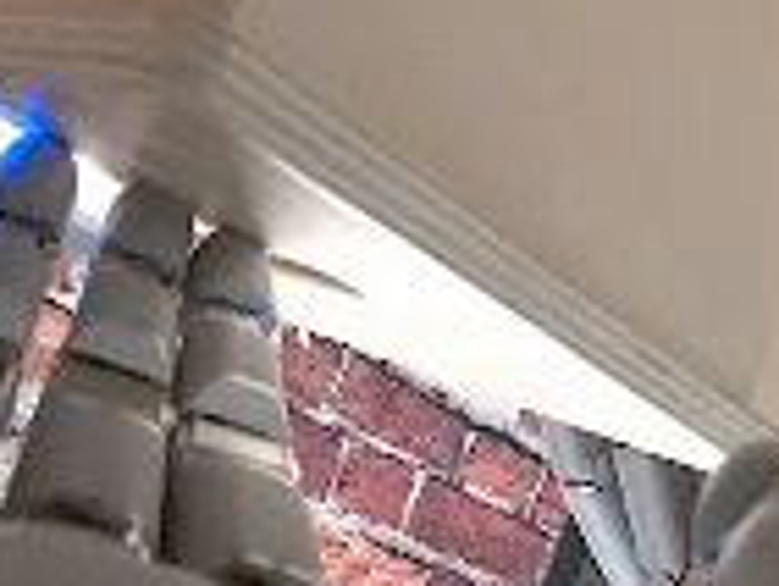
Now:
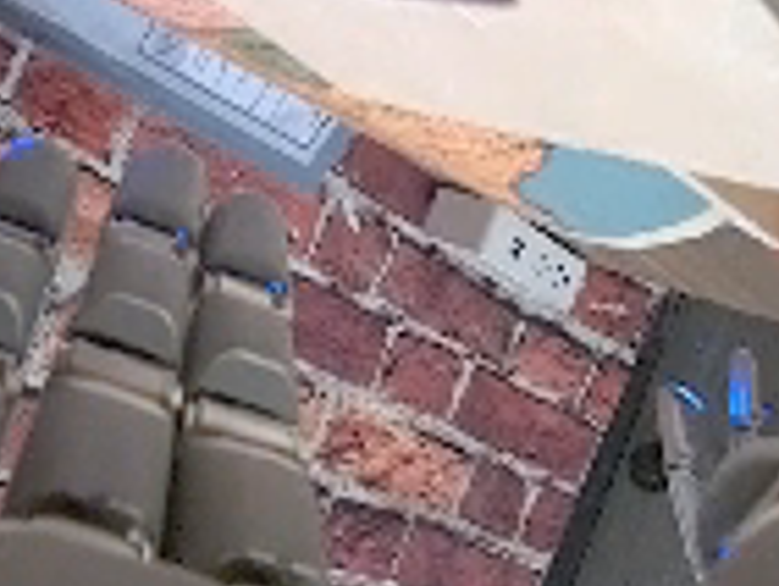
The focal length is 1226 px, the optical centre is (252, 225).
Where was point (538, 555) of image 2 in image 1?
out of view
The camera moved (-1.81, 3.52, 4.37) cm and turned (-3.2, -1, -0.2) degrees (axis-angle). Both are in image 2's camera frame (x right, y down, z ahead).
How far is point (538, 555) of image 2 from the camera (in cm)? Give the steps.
In image 1: out of view, so can't triangulate
Depth ≈ 126.6 cm
